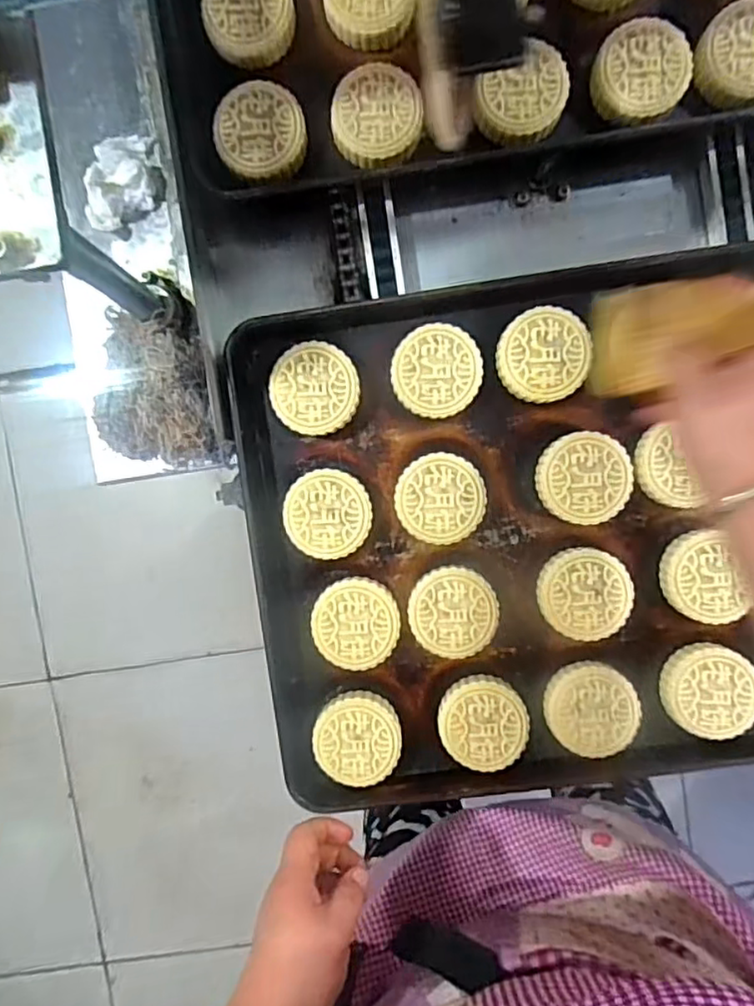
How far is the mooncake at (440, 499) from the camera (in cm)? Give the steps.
Endpoints: (393, 499), (487, 499)
Real size ≈ 7.6 cm
Size in the image = 487 − 393 = 94 px
Focal length ≈ 630 px
Distance = focal length × real size / size in the image = 630 × 7.6 / 94 = 50.9 cm
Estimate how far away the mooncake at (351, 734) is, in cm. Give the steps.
Endpoints: (357, 691), (357, 789)
Real size ≈ 8.0 cm
Size in the image = 789 − 691 = 98 px
Distance = focal length × real size / size in the image = 630 × 8.0 / 98 = 51.4 cm
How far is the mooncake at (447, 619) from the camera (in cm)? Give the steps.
Endpoints: (453, 566), (453, 660)
Real size ≈ 7.6 cm
Size in the image = 660 − 566 = 94 px
Distance = focal length × real size / size in the image = 630 × 7.6 / 94 = 50.9 cm
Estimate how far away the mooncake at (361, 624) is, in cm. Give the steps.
Endpoints: (355, 577), (355, 672)
Real size ≈ 7.7 cm
Size in the image = 672 − 577 = 95 px
Distance = focal length × real size / size in the image = 630 × 7.7 / 95 = 51.1 cm
